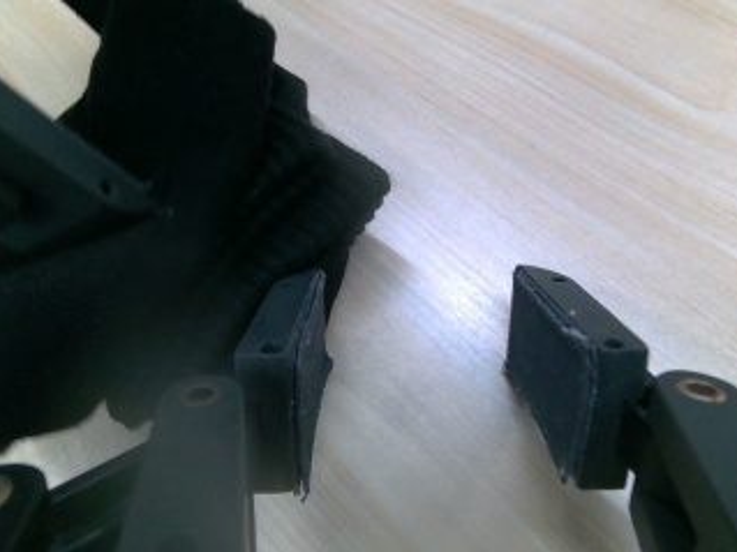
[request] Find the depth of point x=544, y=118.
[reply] Roughly 132 mm.
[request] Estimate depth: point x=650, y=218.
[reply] 116 mm or so.
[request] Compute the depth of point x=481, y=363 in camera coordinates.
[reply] 111 mm from the camera.
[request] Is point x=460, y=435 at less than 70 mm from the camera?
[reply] Nope.
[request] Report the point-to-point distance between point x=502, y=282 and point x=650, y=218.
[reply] It's about 38 mm.
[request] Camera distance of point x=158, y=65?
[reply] It's 85 mm away.
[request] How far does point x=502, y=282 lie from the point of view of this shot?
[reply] That's 117 mm.
